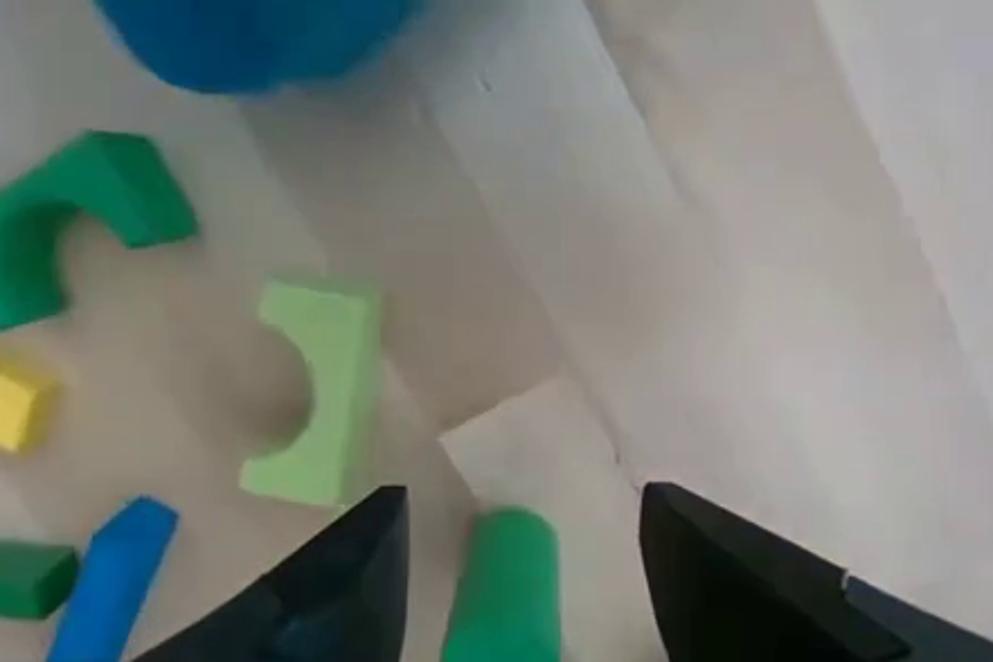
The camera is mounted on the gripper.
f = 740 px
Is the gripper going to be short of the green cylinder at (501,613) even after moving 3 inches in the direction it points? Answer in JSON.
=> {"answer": false}
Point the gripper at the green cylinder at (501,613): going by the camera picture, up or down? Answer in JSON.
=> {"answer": "down"}
